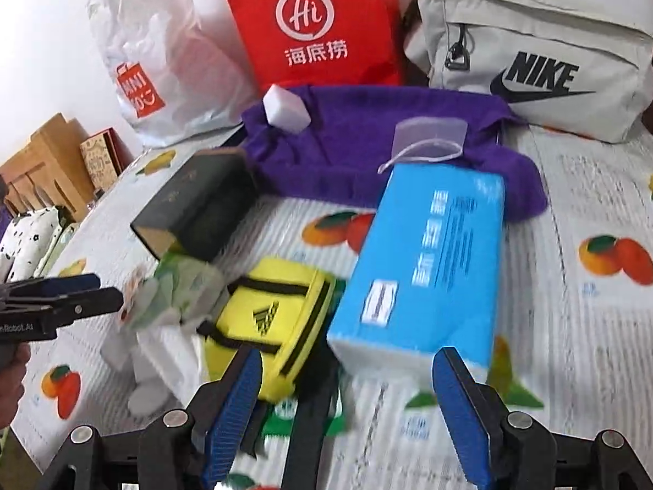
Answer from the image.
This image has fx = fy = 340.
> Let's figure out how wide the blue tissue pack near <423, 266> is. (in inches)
Maybe 3.3 inches.
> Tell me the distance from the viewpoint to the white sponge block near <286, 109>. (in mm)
It's roughly 394 millimeters from the lens.
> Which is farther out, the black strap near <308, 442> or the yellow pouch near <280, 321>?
The yellow pouch lies farther out.
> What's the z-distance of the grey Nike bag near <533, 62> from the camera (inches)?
It's roughly 12.1 inches from the lens.
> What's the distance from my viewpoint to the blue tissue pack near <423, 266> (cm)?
The blue tissue pack near <423, 266> sits about 18.7 centimeters away.
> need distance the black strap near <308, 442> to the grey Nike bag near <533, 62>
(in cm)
44.5 centimeters or so.
